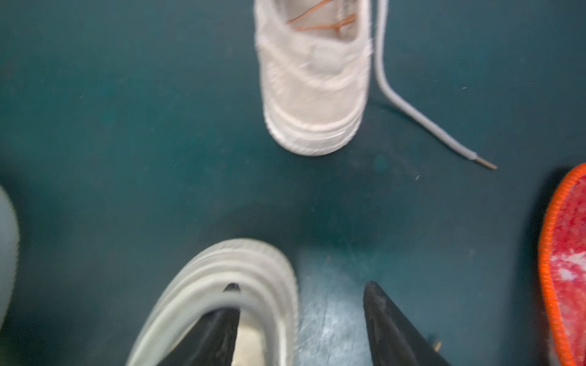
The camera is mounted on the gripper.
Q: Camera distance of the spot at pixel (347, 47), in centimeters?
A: 9.3
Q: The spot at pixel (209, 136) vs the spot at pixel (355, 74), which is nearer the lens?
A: spot at pixel (355, 74)
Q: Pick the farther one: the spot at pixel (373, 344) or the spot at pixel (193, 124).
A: spot at pixel (193, 124)
